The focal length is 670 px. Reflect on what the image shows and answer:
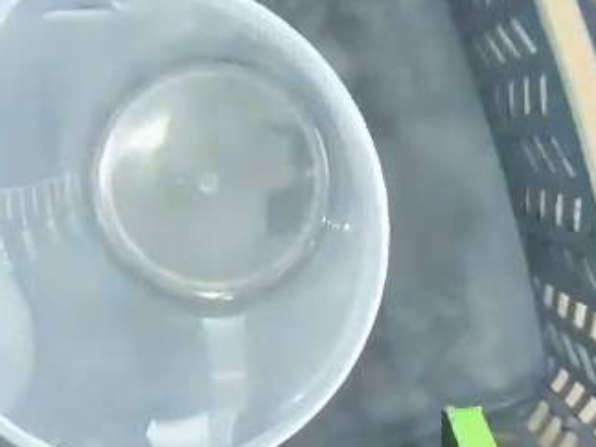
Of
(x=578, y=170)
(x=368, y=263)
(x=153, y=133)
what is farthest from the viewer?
(x=153, y=133)

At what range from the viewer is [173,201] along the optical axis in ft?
0.72

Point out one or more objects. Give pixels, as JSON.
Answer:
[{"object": "clear handled measuring beaker", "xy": [135, 227]}]

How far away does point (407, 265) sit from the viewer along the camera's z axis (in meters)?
0.23

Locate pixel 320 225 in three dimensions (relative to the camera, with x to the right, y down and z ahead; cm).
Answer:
(0.8, 0.1, 21.6)

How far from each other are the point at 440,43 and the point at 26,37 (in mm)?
141

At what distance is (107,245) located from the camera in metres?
0.22

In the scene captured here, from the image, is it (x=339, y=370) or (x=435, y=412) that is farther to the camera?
(x=435, y=412)

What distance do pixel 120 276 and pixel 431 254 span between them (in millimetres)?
105

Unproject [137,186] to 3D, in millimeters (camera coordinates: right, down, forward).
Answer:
(-53, -13, 218)

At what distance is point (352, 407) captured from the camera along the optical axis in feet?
0.78

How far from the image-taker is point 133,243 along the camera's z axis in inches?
8.68

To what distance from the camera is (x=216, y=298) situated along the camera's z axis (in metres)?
0.22

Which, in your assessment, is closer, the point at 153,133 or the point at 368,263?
the point at 368,263

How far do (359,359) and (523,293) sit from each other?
0.208 ft

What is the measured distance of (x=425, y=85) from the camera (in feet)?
0.72

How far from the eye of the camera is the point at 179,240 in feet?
0.72

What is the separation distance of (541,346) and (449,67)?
104 mm
